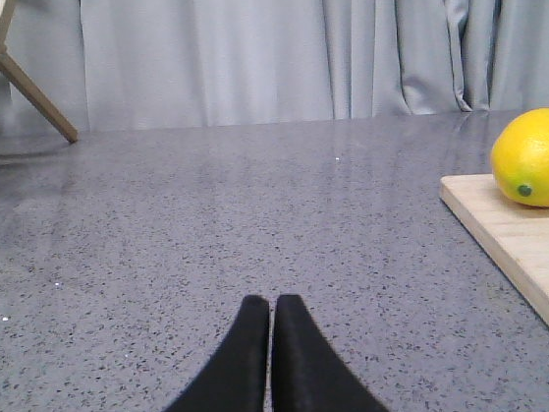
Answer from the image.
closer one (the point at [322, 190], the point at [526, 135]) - The point at [526, 135]
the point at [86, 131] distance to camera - 720 millimeters
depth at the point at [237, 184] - 479 millimeters
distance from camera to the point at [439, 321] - 265 millimeters
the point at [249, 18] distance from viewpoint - 681 millimeters
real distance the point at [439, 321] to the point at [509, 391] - 53 millimeters
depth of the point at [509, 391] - 217 millimeters
